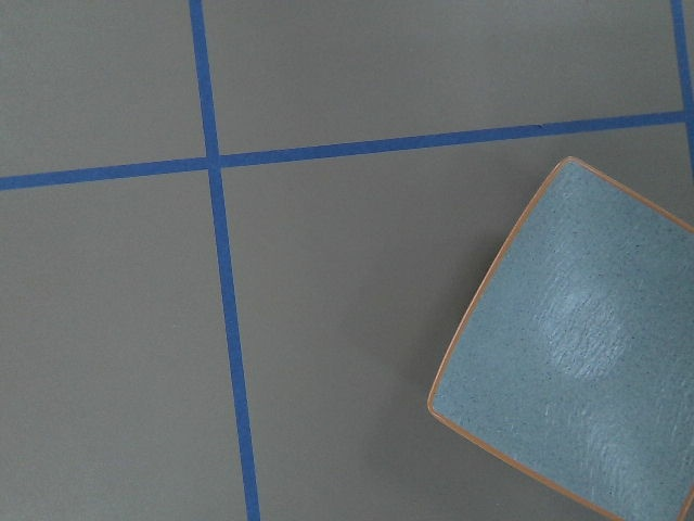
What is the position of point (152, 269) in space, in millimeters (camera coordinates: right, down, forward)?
(-154, 6, 398)

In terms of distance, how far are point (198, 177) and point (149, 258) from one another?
0.247ft

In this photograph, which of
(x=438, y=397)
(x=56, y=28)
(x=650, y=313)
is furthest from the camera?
(x=56, y=28)

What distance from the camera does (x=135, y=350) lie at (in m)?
0.396

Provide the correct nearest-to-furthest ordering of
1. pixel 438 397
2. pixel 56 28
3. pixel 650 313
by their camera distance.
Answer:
pixel 438 397, pixel 650 313, pixel 56 28

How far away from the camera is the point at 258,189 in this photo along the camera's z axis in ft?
1.325

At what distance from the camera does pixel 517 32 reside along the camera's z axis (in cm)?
42.0

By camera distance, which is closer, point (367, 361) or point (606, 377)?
point (606, 377)

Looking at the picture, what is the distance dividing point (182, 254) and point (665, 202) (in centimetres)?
40.4

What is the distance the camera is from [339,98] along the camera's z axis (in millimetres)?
409

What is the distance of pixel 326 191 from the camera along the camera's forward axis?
408mm

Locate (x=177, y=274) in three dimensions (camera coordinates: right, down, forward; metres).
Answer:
(-0.135, 0.009, 0.399)

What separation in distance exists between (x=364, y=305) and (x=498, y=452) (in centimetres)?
14.5

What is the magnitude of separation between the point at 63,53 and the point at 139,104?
71mm

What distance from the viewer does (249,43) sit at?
1.327 ft

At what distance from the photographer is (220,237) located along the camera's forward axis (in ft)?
1.318

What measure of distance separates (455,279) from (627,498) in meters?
0.197

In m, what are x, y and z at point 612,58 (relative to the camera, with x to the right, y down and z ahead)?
(0.225, -0.174, 0.426)

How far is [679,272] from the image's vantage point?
367mm

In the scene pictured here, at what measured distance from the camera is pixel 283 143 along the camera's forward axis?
0.406 metres

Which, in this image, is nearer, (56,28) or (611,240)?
(611,240)

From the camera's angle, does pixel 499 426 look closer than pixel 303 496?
Yes

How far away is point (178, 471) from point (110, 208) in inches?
8.43
